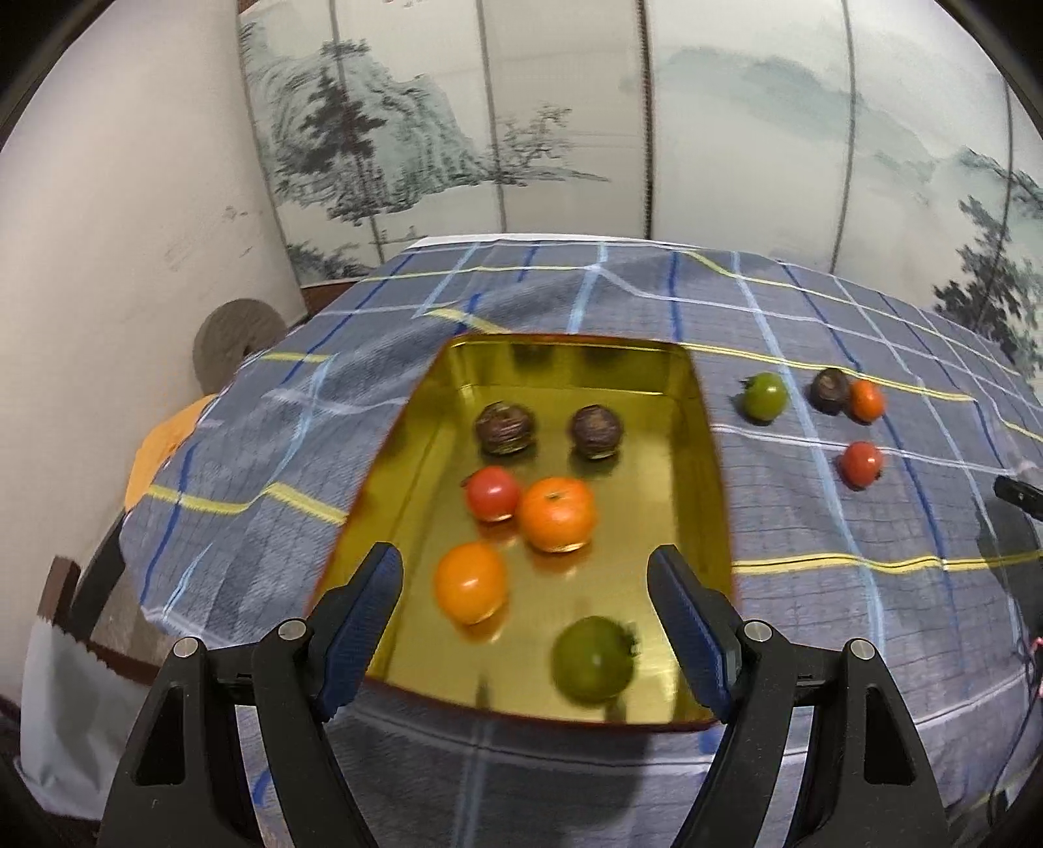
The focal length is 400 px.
If pixel size alone were used to judge real size, would that method underestimate or overestimate the green tomato near (594, 659) relative to the green fruit near (764, 395)?
Overestimate.
If you swept your eyes down from the top edge of the picture, which of the green fruit near (764, 395) or the green tomato near (594, 659) would you come to first?
The green fruit.
A puck slides from the green fruit near (764, 395) horizontally toward the left border of the image. Will it go over the image's central vertical line?
Yes.
If the gripper traveled in a straight line from the camera to each object, which trip would be longer, the green fruit near (764, 395) or the green tomato near (594, 659)?
The green fruit.
If you ran np.fliplr on the photo, which side would the tin near (708, 457) appear on, right or left?
Left.
Sweeping upward from the bottom border of the picture, would the green tomato near (594, 659) be reached before the red tomato near (493, 493)?
Yes.
